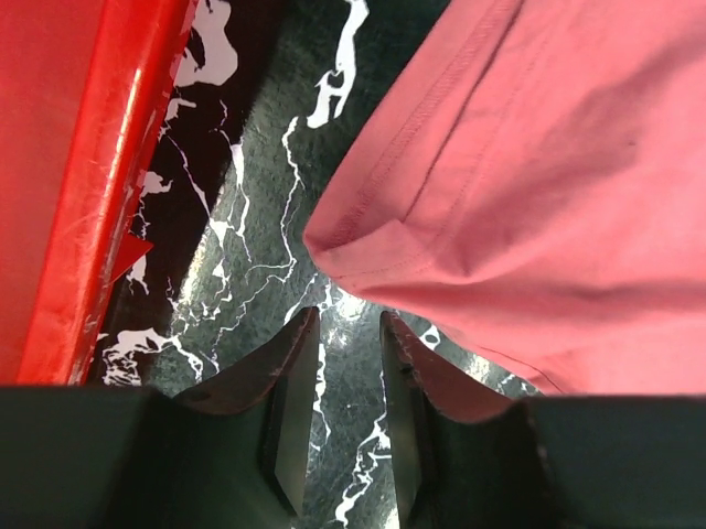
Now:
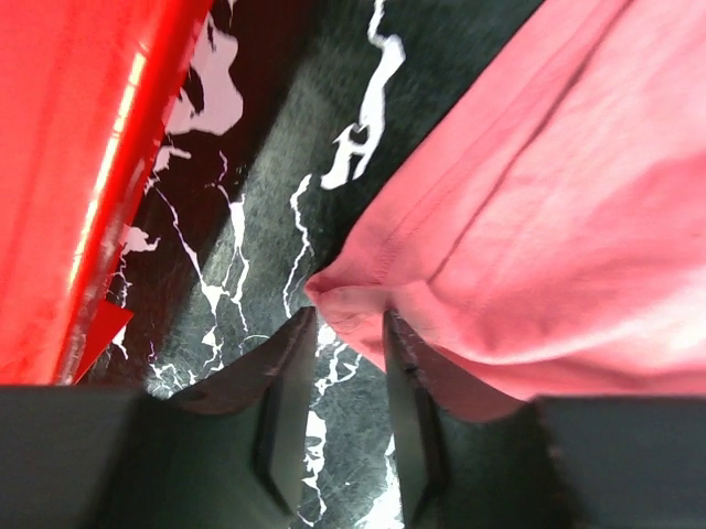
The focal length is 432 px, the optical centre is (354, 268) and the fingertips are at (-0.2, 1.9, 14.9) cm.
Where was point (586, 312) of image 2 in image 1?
[542, 219]
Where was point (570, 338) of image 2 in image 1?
[532, 244]
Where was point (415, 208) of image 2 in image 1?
[390, 146]
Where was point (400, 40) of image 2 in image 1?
out of view
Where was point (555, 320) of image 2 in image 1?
[517, 230]
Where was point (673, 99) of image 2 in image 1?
[595, 34]
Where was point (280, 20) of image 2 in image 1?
out of view
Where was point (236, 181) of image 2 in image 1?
[235, 125]
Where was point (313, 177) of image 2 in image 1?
[300, 119]
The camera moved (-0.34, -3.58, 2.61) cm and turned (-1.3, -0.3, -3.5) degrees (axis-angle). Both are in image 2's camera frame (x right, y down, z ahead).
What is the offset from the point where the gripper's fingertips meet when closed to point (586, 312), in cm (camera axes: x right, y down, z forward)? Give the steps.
Same point in image 1: (542, 219)
Lens distortion: small
Corrected for the turn = (542, 219) rotated by (1.3, 0.3, 3.5) degrees = (548, 221)
Disparity in y = 221 - 312 = -91 px
Pixels from centre = 221 - 268 = -47 px
Depth = (focal length * move down - pixels from centre * move ahead) / disparity = (432 * (-3.58) - (-47) * 2.61) / (-91) = (-1546.56 - (-122.67)) / (-91) = -1423.89 / (-91) = 15.6 cm
Right of the camera = (x - centre x) * depth / focal length = (586 - 354) * 15.6 / 432 = 8.4 cm
Down from the camera = (y - centre y) * depth / focal length = (312 - 268) * 15.6 / 432 = 1.6 cm
From the fingertips = (right, down, depth) - fingertips = (8.4, 1.6, 15.6) - (-0.2, 1.9, 14.9) = (8.6, -0.3, 0.7) cm
Would closing now pinch that exact spot? no
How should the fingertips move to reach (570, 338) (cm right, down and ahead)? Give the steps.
Same point in image 1: (532, 244)
Lens distortion: small
Corrected for the turn = (532, 244) rotated by (1.3, 0.3, 3.5) degrees = (536, 245)
Disparity in y = 245 - 338 = -93 px
Pixels from centre = 245 - 268 = -23 px
Depth = (focal length * move down - pixels from centre * move ahead) / disparity = (432 * (-3.58) - (-23) * 2.61) / (-93) = (-1546.56 - (-60.03)) / (-93) = -1486.53 / (-93) = 16.0 cm
Right of the camera = (x - centre x) * depth / focal length = (570 - 354) * 16.0 / 432 = 8.0 cm
Down from the camera = (y - centre y) * depth / focal length = (338 - 268) * 16.0 / 432 = 2.6 cm
From the fingertips = (right, down, depth) - fingertips = (8.0, 2.6, 16.0) - (-0.2, 1.9, 14.9) = (8.2, 0.7, 1.1) cm
Would closing now pinch that exact spot? no
